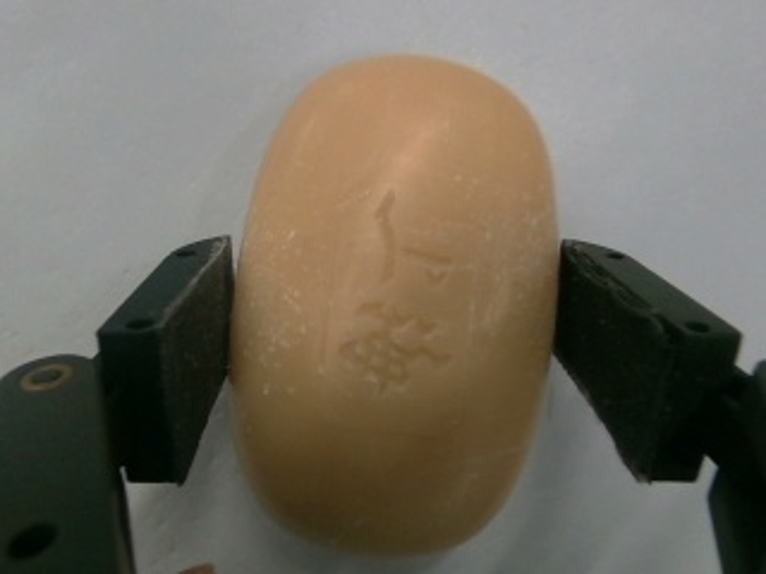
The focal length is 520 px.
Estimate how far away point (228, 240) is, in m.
0.103
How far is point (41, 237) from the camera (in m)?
0.111
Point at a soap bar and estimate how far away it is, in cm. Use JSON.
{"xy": [393, 316], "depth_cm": 7.7}
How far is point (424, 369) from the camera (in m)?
0.078
